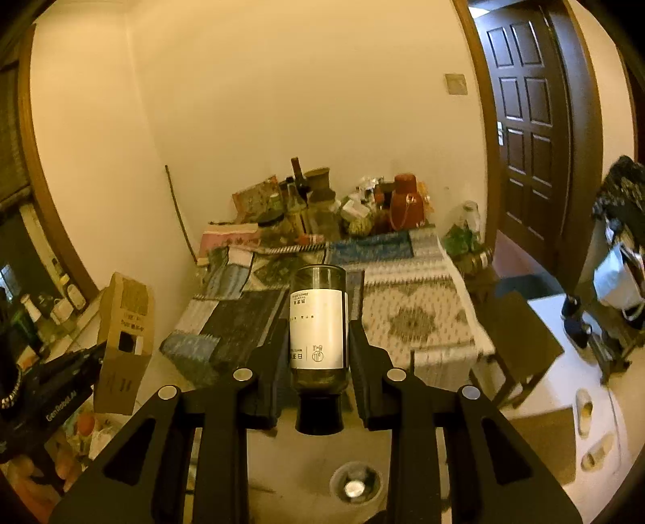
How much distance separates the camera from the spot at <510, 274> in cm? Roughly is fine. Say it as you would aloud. One hundred thirty-three centimetres
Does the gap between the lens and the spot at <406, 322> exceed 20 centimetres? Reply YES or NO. YES
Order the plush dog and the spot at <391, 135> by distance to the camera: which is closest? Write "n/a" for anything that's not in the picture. n/a
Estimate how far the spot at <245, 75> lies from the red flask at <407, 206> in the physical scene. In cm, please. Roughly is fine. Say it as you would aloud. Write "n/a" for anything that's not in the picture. Eighty-one centimetres
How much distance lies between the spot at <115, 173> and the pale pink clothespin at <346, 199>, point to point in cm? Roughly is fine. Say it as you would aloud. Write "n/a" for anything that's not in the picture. n/a
